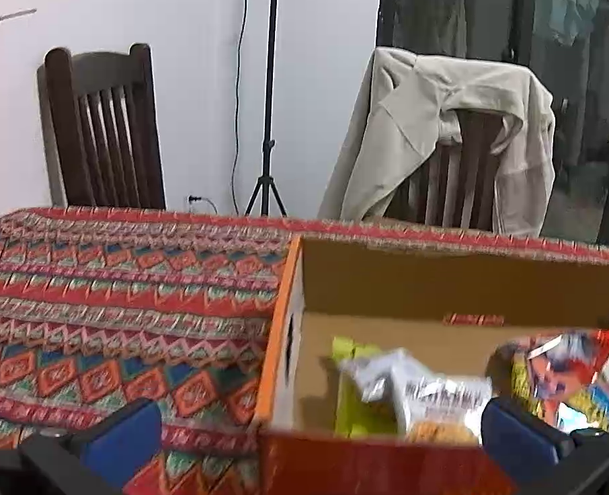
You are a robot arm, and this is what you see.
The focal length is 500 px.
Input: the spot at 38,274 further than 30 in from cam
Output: no
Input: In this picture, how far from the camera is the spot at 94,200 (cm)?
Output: 82.2 cm or so.
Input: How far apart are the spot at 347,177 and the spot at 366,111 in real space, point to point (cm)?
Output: It's about 17.5 cm.
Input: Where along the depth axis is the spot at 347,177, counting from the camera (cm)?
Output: Somewhere near 127.7 cm.
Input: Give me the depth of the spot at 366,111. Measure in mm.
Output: Looks like 1213 mm.
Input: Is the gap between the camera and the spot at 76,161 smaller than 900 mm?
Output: yes
